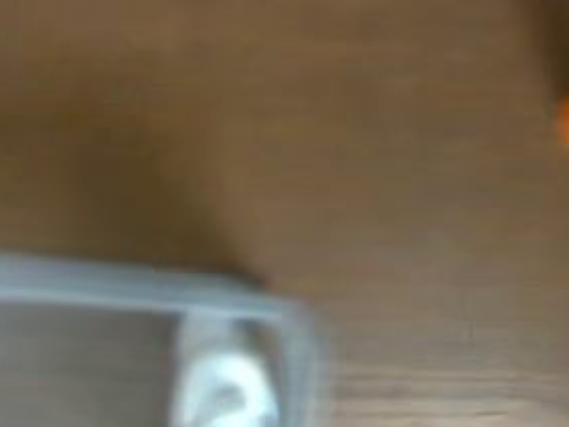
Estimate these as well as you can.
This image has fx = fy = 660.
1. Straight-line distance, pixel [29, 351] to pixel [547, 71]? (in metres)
About 0.281 m.
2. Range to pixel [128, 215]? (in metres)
About 0.305 m.
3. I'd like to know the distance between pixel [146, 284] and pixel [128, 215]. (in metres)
About 0.034 m.
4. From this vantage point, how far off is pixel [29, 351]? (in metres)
About 0.305 m.
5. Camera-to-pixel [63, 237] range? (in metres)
About 0.303 m.
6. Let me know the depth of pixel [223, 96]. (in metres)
About 0.305 m.
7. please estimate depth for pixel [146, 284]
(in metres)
About 0.309 m.
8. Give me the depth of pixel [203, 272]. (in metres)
About 0.311 m.
